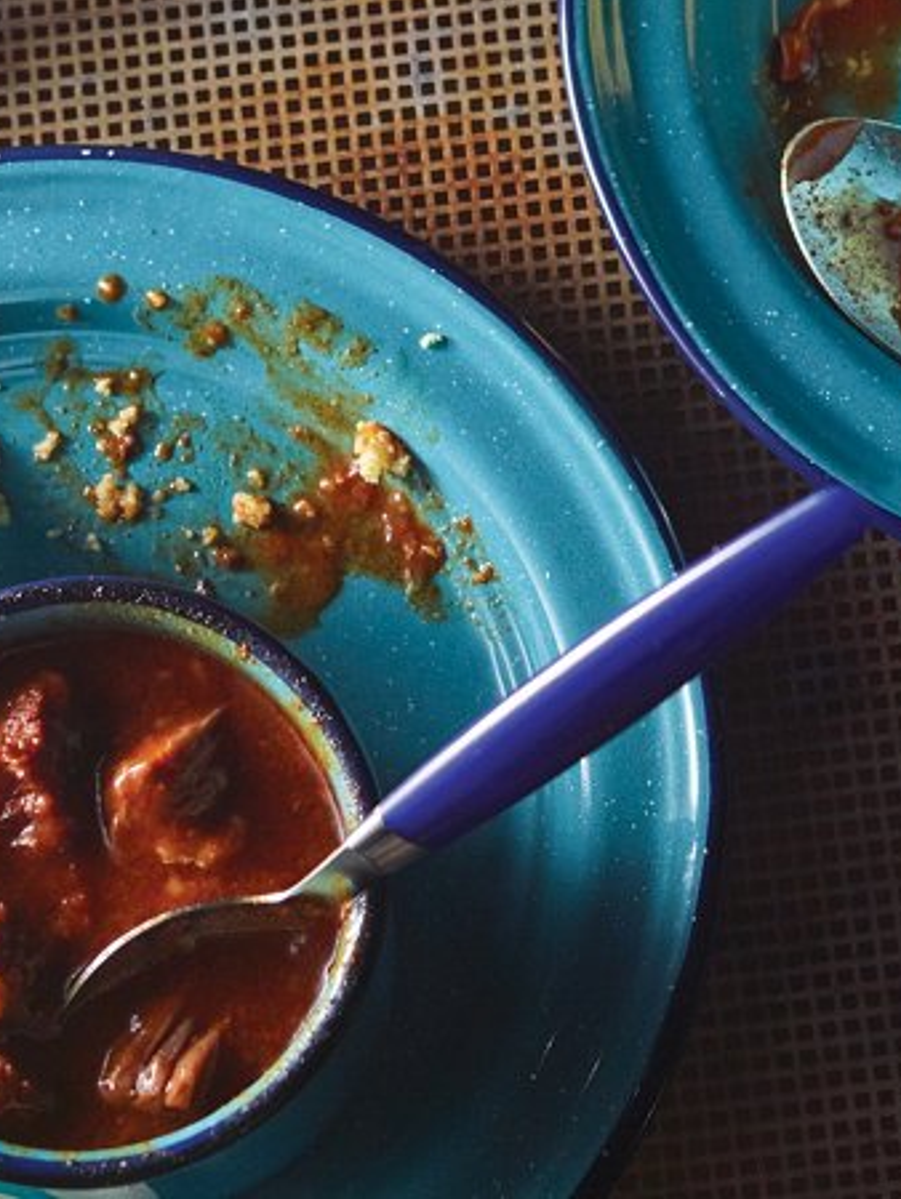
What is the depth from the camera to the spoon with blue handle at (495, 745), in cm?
55.5
